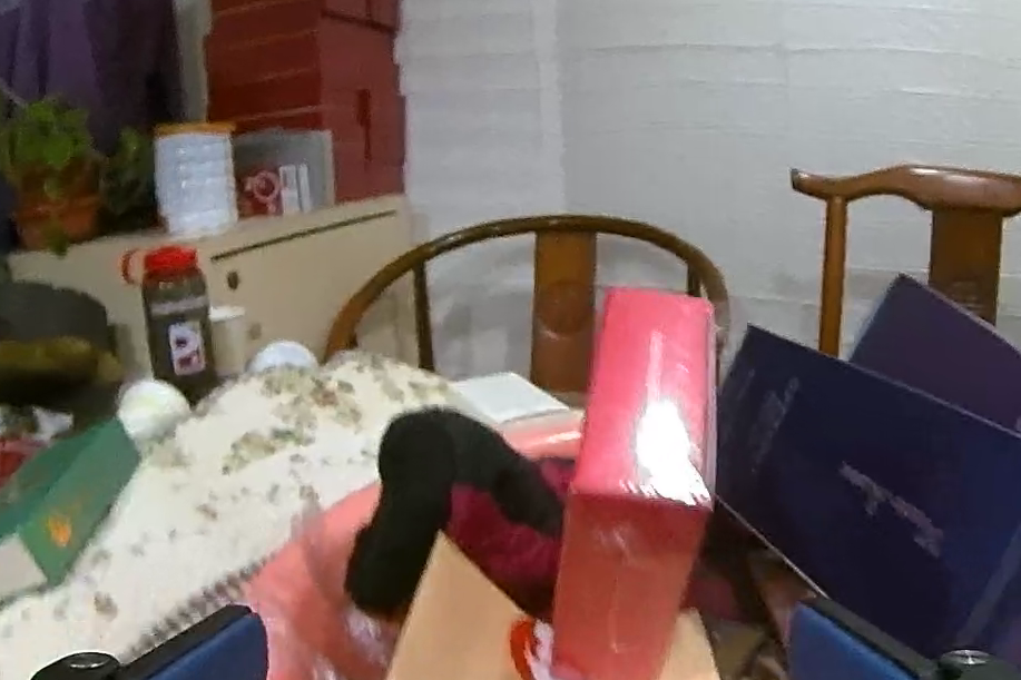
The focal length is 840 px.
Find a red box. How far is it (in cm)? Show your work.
Pixel: (642, 482)
Endpoints: (573, 481), (712, 507)
Apparent span = √((712 - 573)² + (507 - 481)²) = 141 px
Actual span ≈ 3.3 cm
Depth = focal length × actual span / apparent span = 840 × 3.3 / 141 = 19.7 cm
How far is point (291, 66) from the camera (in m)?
1.304
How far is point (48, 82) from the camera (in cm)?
131.9
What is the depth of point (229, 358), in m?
0.907
